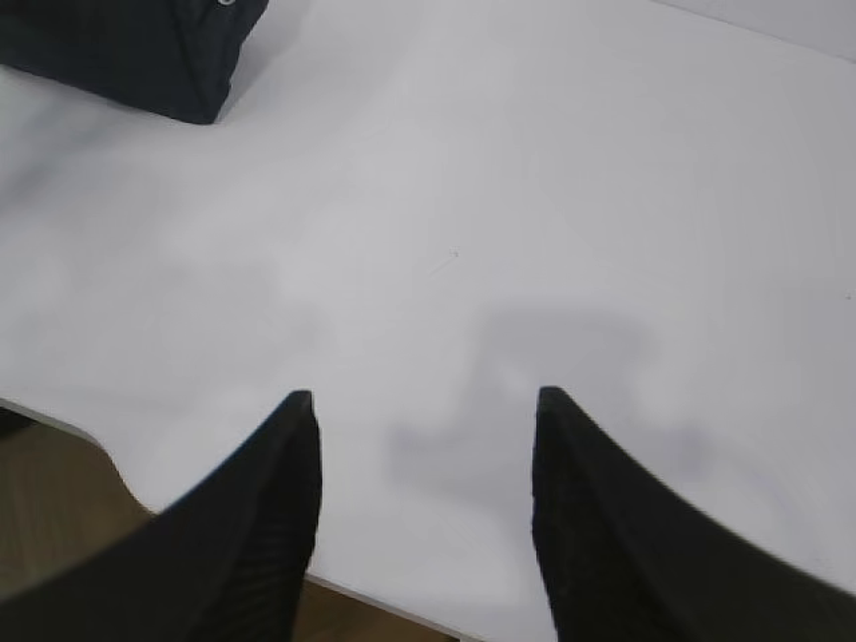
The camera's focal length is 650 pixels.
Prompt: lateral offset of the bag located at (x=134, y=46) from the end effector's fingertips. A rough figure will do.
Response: Left 7 in

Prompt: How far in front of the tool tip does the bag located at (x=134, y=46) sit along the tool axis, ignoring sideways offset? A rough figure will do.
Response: 14 in

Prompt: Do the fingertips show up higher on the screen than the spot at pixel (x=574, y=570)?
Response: Yes

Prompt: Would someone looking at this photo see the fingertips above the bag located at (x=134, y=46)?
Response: No

